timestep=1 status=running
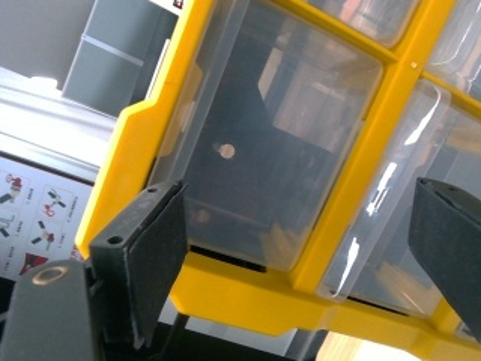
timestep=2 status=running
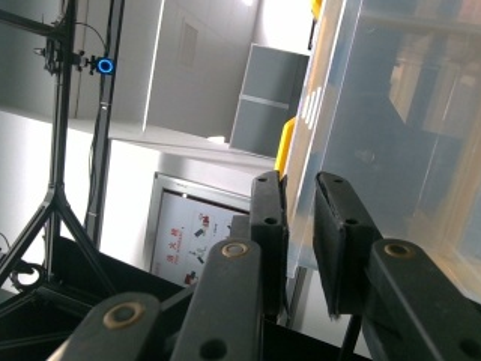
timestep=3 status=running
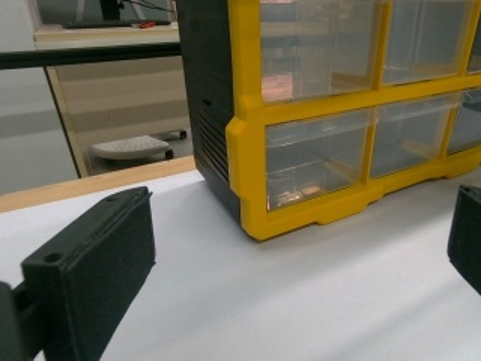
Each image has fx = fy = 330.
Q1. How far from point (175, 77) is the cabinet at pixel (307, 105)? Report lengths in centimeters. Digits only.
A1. 125.6

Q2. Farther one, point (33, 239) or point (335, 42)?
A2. point (33, 239)

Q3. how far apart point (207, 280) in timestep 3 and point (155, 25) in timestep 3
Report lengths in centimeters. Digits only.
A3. 135.4

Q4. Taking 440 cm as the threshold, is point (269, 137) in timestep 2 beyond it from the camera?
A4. No.

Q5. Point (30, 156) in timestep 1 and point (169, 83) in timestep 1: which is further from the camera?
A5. point (30, 156) in timestep 1

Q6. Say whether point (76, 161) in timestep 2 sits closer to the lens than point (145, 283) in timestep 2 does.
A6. No.

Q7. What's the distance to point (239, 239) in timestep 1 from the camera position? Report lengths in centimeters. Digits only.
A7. 15.7

